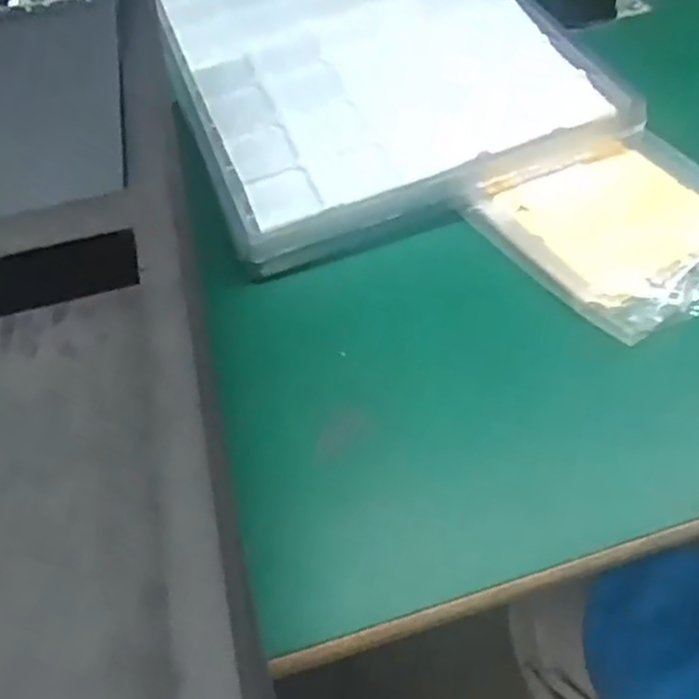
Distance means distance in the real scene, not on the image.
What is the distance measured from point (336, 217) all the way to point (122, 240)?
0.457 ft

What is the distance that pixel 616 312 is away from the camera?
0.307 m

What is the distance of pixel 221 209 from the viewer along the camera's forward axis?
1.209ft

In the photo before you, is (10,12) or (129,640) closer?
(129,640)

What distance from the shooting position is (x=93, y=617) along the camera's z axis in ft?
0.603

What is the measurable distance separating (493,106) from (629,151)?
0.331 ft

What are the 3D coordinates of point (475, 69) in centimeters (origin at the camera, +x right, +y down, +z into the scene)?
(8.0, -17.6, 44.5)

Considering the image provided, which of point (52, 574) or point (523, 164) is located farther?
point (523, 164)

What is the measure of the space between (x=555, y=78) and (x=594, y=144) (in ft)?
0.241

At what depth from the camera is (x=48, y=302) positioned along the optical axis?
0.841 feet

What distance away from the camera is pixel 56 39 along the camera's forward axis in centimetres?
30.9

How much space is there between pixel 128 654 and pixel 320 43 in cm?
38.5

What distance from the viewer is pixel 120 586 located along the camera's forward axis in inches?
7.39

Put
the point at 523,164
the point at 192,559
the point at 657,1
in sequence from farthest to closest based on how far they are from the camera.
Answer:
1. the point at 657,1
2. the point at 523,164
3. the point at 192,559

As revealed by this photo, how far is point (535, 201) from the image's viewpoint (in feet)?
1.198

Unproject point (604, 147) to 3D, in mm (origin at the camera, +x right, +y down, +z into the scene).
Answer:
(140, -110, 378)

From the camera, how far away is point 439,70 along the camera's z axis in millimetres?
443

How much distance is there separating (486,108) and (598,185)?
11.2 cm

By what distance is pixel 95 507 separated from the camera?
202 millimetres

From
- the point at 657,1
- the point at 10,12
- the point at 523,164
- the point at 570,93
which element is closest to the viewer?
the point at 10,12

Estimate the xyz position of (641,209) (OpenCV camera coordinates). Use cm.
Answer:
(15.3, -7.3, 36.0)

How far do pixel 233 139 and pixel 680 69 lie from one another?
326mm

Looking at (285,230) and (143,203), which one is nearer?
(143,203)
